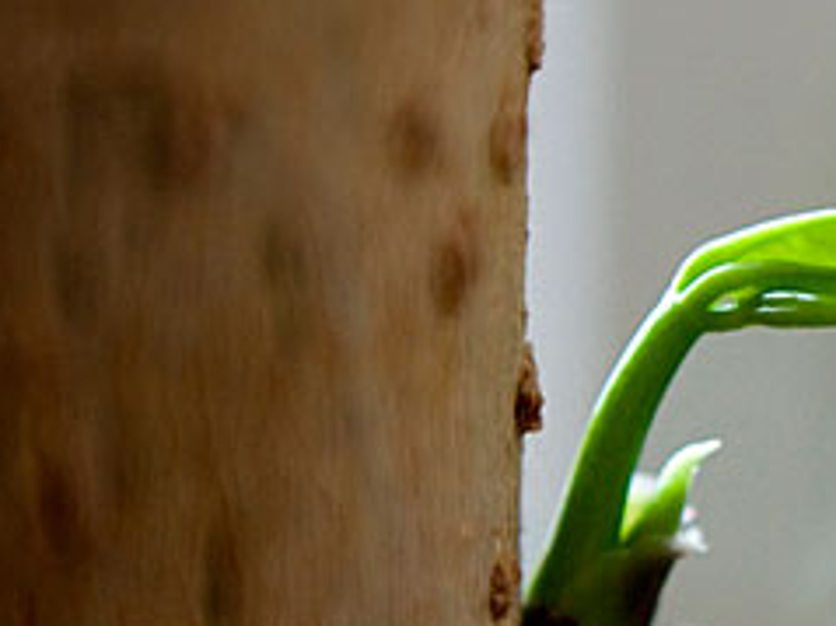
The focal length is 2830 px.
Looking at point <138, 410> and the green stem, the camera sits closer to point <138, 410>.
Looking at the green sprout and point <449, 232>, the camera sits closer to point <449, 232>.
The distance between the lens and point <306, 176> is 5 in.
